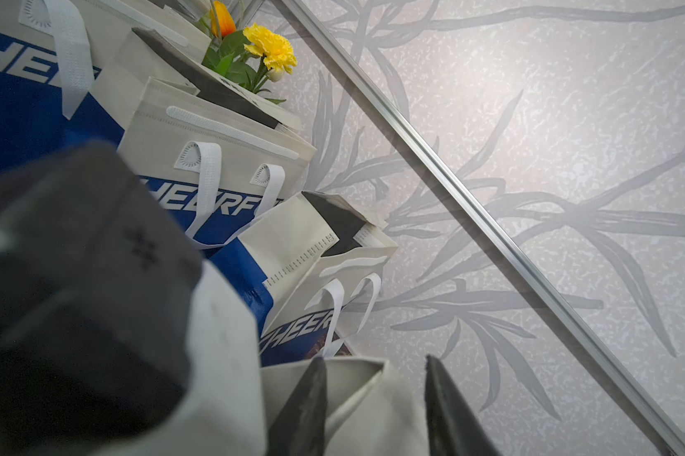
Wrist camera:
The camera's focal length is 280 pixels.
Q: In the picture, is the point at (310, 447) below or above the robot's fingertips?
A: In the picture, the point at (310, 447) is below the robot's fingertips.
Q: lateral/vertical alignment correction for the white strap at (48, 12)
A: 11.3in left and 4.9in up, then it's aligned.
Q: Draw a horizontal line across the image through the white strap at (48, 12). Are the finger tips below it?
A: Yes.
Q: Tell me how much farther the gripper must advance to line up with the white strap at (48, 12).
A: Around 8.8in to go.
